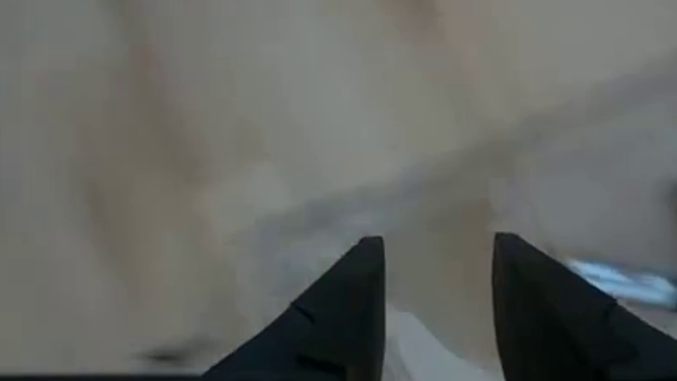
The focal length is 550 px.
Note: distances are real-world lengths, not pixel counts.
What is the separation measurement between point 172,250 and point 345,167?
0.09 m

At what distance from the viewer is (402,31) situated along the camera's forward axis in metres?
0.24

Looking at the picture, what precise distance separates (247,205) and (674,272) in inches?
7.02

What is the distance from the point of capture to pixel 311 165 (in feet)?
0.79

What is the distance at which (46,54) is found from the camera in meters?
0.27

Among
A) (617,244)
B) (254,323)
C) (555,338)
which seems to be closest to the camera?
(555,338)

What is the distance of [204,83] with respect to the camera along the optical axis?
0.830 ft

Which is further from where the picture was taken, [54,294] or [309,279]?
[54,294]

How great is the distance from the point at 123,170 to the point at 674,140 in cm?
24.0

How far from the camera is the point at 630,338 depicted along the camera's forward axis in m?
0.06

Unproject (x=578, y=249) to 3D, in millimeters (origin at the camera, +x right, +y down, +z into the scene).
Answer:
(97, 24, 217)

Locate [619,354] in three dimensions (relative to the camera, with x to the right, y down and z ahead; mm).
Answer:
(31, 18, 60)

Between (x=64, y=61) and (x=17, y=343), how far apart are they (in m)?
0.13

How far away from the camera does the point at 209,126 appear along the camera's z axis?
25.1 centimetres

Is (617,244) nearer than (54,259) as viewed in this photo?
Yes

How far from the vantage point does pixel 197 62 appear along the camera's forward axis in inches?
10.00

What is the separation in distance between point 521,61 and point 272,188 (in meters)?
0.12

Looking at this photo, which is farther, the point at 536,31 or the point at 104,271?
the point at 104,271

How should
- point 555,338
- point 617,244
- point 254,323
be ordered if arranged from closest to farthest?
point 555,338 < point 617,244 < point 254,323

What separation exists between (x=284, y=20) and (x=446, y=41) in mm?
74

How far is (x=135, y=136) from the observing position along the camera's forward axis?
10.16 inches

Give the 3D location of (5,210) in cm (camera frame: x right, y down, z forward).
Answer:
(-15.7, 0.9, 26.9)

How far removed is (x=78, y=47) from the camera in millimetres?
266
